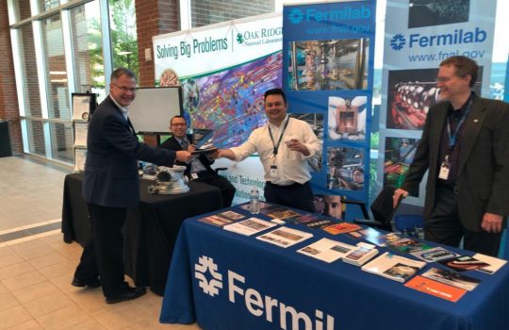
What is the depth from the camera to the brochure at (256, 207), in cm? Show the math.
Edges: (240, 204), (268, 210)
Physical size parallel to the image plane ≈ 19.0 cm
Size in pixels = √((268 − 240)² + (210 − 204)²) = 29 px
Focal length ≈ 390 px
Depth = focal length × physical size ÷ size in pixels = 390 × 19.0 ÷ 29 = 255.5 cm
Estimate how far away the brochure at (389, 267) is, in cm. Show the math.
Edges: (361, 269), (425, 263)
Physical size parallel to the image plane ≈ 27.1 cm
Size in pixels = √((425 − 361)² + (269 − 263)²) = 64 px
Depth = focal length × physical size ÷ size in pixels = 390 × 27.1 ÷ 64 = 165.1 cm
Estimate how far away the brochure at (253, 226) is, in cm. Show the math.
Edges: (222, 228), (276, 224)
Physical size parallel to the image plane ≈ 29.8 cm
Size in pixels = √((276 − 222)² + (228 − 224)²) = 54 px
Depth = focal length × physical size ÷ size in pixels = 390 × 29.8 ÷ 54 = 215.2 cm
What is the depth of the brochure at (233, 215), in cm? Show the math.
Edges: (218, 214), (244, 216)
Physical size parallel to the image plane ≈ 16.0 cm
Size in pixels = √((244 − 218)² + (216 − 214)²) = 26 px
Depth = focal length × physical size ÷ size in pixels = 390 × 16.0 ÷ 26 = 240.0 cm
